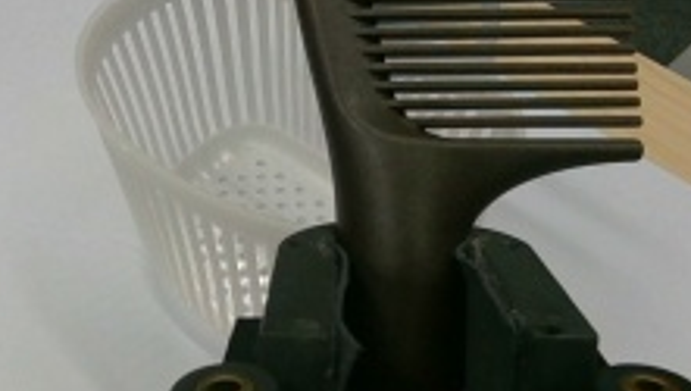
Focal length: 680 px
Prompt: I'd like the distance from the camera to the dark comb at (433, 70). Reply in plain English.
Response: Maybe 8.4cm.

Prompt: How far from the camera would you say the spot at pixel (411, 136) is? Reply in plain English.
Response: Looks like 8.3cm.

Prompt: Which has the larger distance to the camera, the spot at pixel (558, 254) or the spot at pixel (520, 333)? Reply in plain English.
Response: That would be the spot at pixel (558, 254).

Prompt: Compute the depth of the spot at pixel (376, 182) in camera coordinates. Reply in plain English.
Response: Somewhere near 8.2cm.

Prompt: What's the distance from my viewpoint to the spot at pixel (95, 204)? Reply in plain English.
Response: It's about 28.8cm away.

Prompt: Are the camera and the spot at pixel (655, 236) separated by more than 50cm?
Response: No.

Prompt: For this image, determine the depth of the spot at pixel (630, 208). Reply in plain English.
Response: The camera is 30.1cm from the spot at pixel (630, 208).

